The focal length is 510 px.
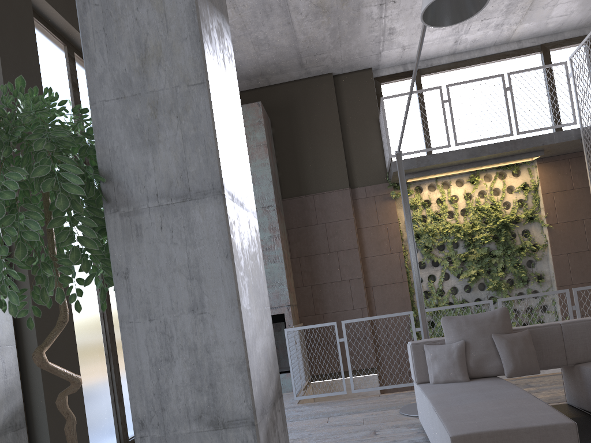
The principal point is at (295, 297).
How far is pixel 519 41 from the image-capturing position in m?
8.38

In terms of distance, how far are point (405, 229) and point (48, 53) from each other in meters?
5.78

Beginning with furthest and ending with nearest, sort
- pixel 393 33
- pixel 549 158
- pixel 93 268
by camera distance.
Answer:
pixel 549 158 → pixel 393 33 → pixel 93 268

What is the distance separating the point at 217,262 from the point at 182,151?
37cm

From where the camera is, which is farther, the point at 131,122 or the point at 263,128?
the point at 263,128

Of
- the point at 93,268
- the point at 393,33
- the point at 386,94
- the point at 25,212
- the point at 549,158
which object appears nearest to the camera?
the point at 25,212

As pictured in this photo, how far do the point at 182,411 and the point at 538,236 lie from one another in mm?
8111

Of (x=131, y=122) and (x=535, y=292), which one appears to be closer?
(x=131, y=122)

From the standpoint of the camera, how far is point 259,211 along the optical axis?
7855mm

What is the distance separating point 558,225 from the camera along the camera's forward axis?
810cm

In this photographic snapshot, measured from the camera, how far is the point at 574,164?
26.5ft

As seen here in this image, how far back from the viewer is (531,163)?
8.34 m

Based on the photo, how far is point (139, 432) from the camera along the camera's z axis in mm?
1618

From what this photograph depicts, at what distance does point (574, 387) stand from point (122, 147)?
4.11m

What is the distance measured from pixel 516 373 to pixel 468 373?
14.1 inches

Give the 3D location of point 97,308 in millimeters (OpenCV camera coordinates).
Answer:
(-1957, 105, 4996)

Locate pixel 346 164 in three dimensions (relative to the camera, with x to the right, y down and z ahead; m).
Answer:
(0.85, -2.24, 8.50)

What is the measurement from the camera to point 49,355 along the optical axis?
3.82 meters

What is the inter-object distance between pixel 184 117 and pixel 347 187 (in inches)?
280

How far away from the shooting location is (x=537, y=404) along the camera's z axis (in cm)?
306

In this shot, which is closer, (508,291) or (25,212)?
(25,212)

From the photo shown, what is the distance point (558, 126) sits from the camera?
7.34 meters

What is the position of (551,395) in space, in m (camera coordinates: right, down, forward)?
(2.59, 0.99, 5.11)
